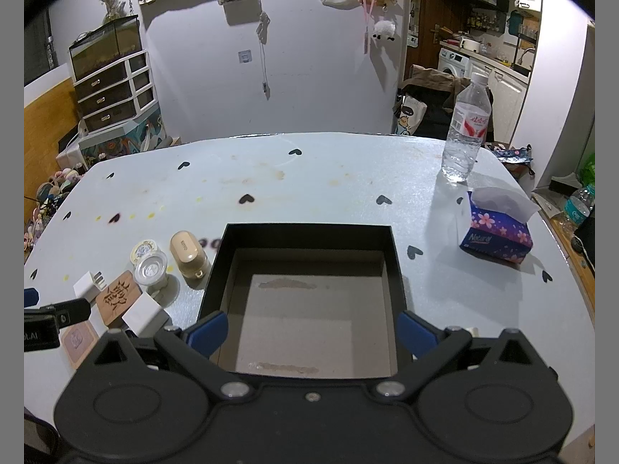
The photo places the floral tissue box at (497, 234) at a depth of 319 millimetres.
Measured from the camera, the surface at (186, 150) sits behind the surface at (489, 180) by 89 millimetres.
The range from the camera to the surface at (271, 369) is 261 millimetres.
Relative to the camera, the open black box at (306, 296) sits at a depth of 319 millimetres.
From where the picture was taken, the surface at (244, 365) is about 263 millimetres away.
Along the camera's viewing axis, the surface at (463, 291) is 319 millimetres out.
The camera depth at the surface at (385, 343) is 278 millimetres.
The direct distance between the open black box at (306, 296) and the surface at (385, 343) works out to 110 millimetres.
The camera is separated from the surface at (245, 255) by 350 millimetres.
